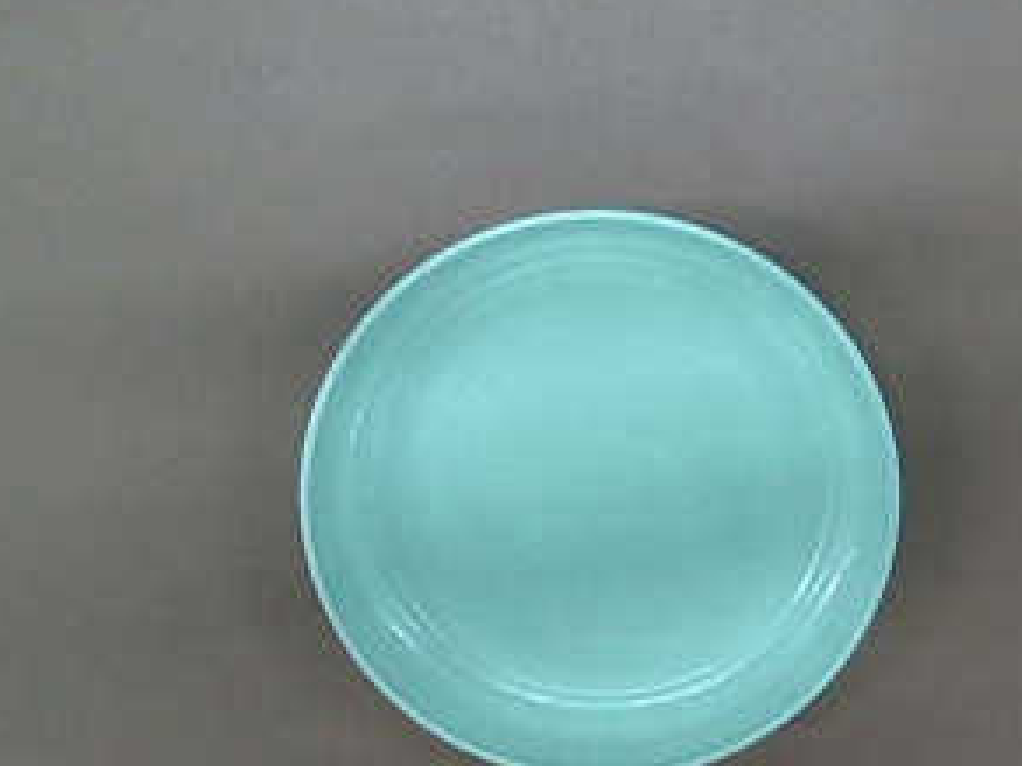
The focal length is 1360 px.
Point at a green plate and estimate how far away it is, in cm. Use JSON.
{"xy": [603, 491], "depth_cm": 46.9}
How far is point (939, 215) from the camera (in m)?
0.451
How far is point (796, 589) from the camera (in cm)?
47.4
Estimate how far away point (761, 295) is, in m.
0.441
